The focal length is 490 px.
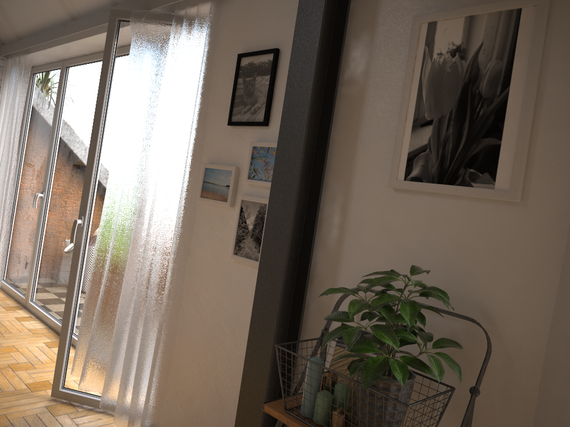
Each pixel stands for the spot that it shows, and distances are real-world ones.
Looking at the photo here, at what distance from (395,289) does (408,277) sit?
1.9 inches

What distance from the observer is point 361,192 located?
1.73 meters

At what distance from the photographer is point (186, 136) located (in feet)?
8.14

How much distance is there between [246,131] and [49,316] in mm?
2836

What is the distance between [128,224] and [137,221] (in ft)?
0.34

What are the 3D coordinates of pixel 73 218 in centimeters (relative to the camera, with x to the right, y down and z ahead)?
(-171, 21, 398)

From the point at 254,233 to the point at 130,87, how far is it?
4.08 ft

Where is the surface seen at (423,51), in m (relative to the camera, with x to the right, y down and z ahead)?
(0.45, -0.46, 1.60)

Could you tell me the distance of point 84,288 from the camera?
282cm

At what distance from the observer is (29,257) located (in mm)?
4568

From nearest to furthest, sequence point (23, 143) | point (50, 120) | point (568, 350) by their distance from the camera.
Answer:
1. point (568, 350)
2. point (50, 120)
3. point (23, 143)

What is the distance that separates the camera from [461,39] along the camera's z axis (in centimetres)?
151

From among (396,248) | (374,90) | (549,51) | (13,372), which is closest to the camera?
(549,51)

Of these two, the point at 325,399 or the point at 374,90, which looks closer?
the point at 325,399

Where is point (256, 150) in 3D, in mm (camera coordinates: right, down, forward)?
(-123, -181, 2116)

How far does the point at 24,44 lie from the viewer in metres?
4.27

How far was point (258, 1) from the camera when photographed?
2.25m

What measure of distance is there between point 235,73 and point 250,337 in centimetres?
118

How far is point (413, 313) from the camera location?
1172 millimetres

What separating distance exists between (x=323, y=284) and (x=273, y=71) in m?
0.92

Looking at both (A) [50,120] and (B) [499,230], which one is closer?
(B) [499,230]

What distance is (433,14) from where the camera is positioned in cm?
158

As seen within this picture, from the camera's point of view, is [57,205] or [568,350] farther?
[57,205]
